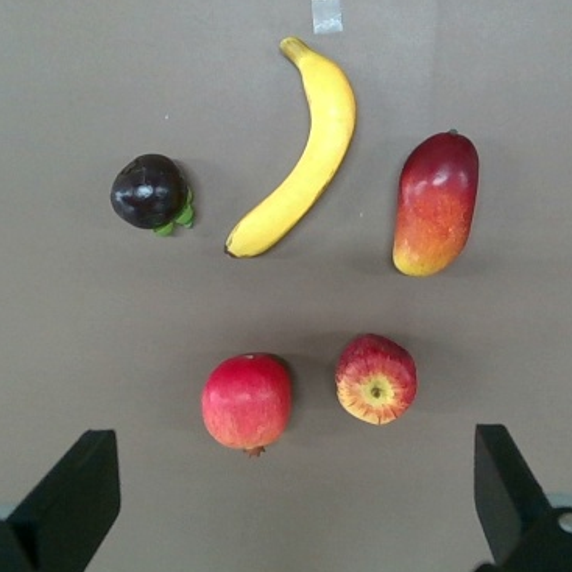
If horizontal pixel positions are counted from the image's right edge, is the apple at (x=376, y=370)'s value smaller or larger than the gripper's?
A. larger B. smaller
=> B
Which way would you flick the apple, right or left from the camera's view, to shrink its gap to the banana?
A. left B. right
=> A
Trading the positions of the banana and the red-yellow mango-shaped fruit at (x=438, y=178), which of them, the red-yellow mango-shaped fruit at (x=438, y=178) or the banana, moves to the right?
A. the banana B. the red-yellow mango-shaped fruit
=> A
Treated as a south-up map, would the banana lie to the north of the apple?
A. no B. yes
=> A
